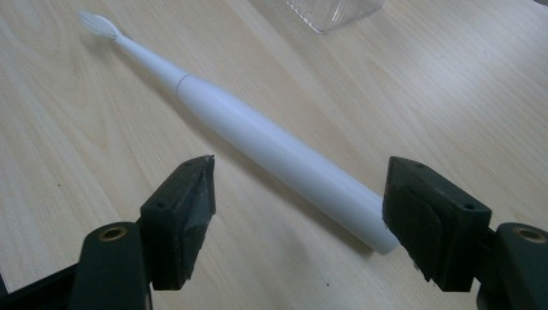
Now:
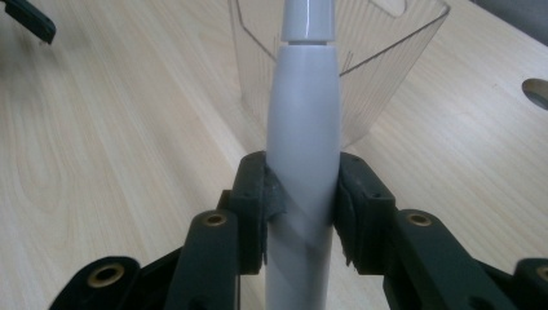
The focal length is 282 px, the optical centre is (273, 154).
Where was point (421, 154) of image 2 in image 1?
[430, 29]
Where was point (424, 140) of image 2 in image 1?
[432, 17]
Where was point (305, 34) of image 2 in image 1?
out of view
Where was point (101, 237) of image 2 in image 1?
[115, 81]
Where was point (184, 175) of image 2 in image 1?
[198, 30]
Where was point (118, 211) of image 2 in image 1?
[130, 59]
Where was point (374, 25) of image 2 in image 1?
out of view
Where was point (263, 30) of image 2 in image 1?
out of view
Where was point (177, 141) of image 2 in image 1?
[186, 0]
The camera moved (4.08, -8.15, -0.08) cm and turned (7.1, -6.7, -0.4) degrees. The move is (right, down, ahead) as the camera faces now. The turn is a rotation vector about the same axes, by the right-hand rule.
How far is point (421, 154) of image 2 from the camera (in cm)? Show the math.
Same point in image 1: (430, 29)
Lens distortion: small
Corrected for the turn = (430, 29) rotated by (-7.1, 6.7, 0.4) degrees = (468, 63)
Shift in y = 63 - 154 = -91 px
Pixels from centre = 63 - 154 = -91 px
Depth = (focal length × move down - pixels from centre × move ahead) / shift = (282 × (-8.15) - (-91) × (-0.08)) / (-91) = (-2298.3 - 7.28) / (-91) = -2305.58 / (-91) = 25.3 cm
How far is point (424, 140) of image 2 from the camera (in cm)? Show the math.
Same point in image 1: (432, 17)
Lens distortion: small
Corrected for the turn = (432, 17) rotated by (-7.1, 6.7, 0.4) degrees = (470, 51)
Shift in y = 51 - 140 = -89 px
Pixels from centre = 51 - 154 = -103 px
Depth = (focal length × move down - pixels from centre × move ahead) / shift = (282 × (-8.15) - (-103) × (-0.08)) / (-89) = (-2298.3 - 8.24) / (-89) = -2306.54 / (-89) = 25.9 cm
